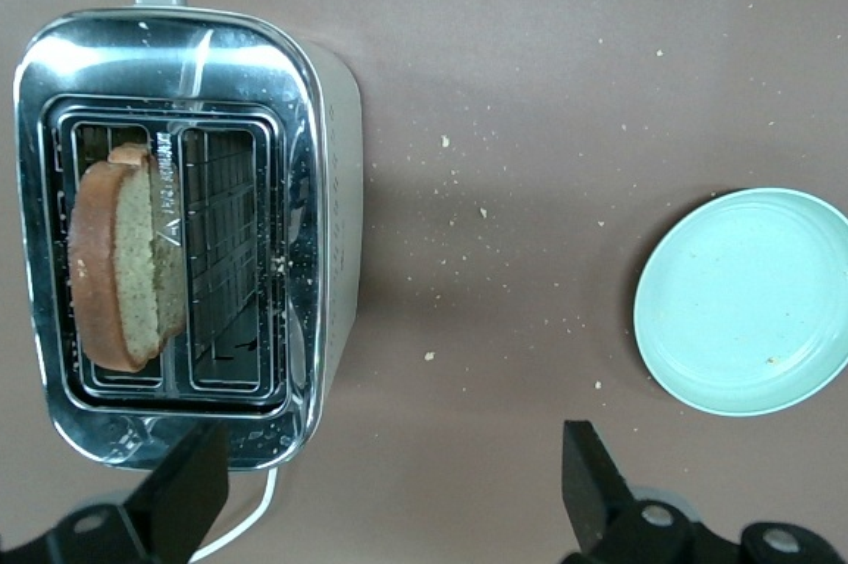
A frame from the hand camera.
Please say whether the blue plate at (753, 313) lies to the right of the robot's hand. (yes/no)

Yes.

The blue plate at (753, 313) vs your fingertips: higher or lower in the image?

Higher.

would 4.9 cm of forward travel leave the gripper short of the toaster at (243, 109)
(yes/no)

Yes.

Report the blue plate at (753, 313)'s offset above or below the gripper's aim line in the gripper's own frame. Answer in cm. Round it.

5 cm down.

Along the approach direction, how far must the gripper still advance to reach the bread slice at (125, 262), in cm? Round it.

~9 cm.

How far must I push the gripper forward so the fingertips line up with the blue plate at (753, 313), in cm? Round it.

~32 cm.

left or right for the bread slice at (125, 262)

Left.

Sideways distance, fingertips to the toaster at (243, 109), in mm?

80 mm left.

